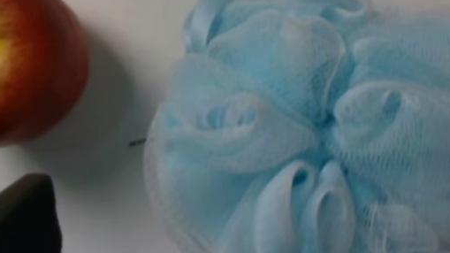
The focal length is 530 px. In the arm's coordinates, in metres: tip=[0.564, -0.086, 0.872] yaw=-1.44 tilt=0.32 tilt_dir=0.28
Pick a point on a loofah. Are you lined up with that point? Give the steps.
Loofah: at (320, 128)
Going straight down, the gripper lands at: (269, 136)
Gap right in the picture ≈ 0.016 m
Gap up in the picture ≈ 0.000 m
Picture right, in the arm's axes = (cos(yaw), sin(yaw)) = (cos(-1.44), sin(-1.44)) = (0.130, -0.991)
Picture up, in the arm's axes = (-sin(yaw), cos(yaw)) = (0.991, 0.130)
Move = gap right × picture right + gap up × picture up = 0.016 × (0.130, -0.991) + 0.000 × (0.991, 0.130) = (0.002, -0.016) m
Target = tip + move = (0.564, -0.086) + (0.002, -0.016) = (0.566, -0.102) m
Distance to move = √(0.002² + (-0.016)²) = 0.016 m
Lined up (within 0.02 m)? 0.016 < 0.02, so yes
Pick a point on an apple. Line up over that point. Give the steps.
Apple: at (15, 57)
Going straight down, the gripper lands at: (269, 136)
Gap right in the picture ≈ -0.100 m
Gap up in the picture ≈ 0.022 m
Picture right, in the arm's axes = (cos(yaw), sin(yaw)) = (cos(-1.44), sin(-1.44)) = (0.130, -0.991)
Picture up, in the arm's axes = (-sin(yaw), cos(yaw)) = (0.991, 0.130)
Move = gap right × picture right + gap up × picture up = -0.100 × (0.130, -0.991) + 0.022 × (0.991, 0.130) = (0.009, 0.102) m
Target = tip + move = (0.564, -0.086) + (0.009, 0.102) = (0.573, 0.016) m
Distance to move = √(0.009² + 0.102²) = 0.102 m
Lined up already (within 0.02 m)? 0.102 ≥ 0.02, so no
